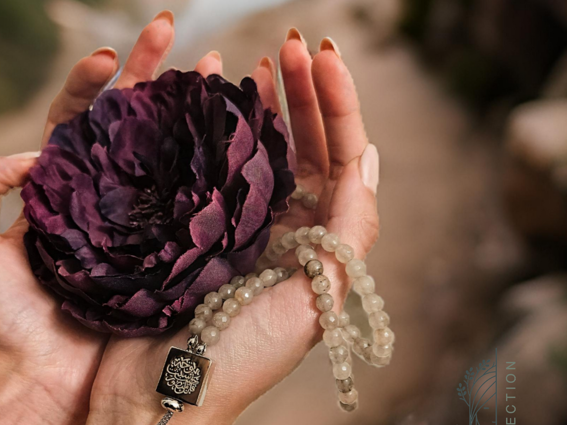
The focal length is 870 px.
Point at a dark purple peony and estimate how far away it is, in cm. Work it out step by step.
Location: (156, 200)
Edges: (51, 288), (260, 108)
Size in pixels = sqrt((260 - 51)**2 + (288 - 108)**2) = 276 px
Actual size ~ 10.5 cm
Distance = focal length * actual size / size in pixels = 870 * 10.5 / 276 = 33.1 cm
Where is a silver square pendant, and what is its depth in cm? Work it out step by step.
Location: (185, 376)
Edges: (179, 348), (189, 404)
Size in pixels = sqrt((189 - 179)**2 + (404 - 348)**2) = 57 px
Actual size ~ 2.1 cm
Distance = focal length * actual size / size in pixels = 870 * 2.1 / 57 = 32.1 cm
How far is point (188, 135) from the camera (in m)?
0.33
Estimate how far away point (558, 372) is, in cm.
50.4
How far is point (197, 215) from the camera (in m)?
0.31
